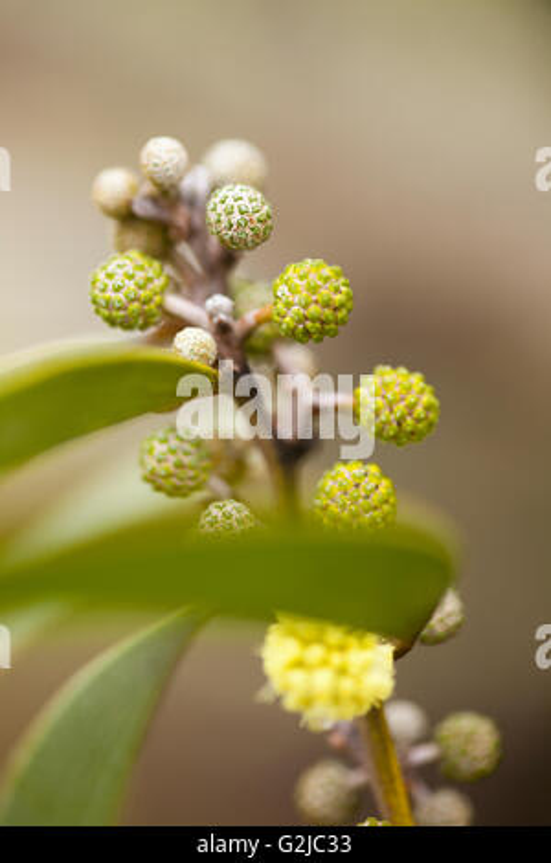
Next: overall length of the cluster of flower buds at pixel 349,496. Measure in cm.
Answer: 4.3
will need to grip the cluster of flower buds at pixel 349,496, how wide is it
Measure in cm.
Answer: 1.7
How far away does the cluster of flower buds at pixel 349,496 sit from the point where this was shot? Measure in cm.
Answer: 7.5
What's the range from the camera to the yellow flower ball at pixel 326,669? Measure in cm.
Answer: 7.3
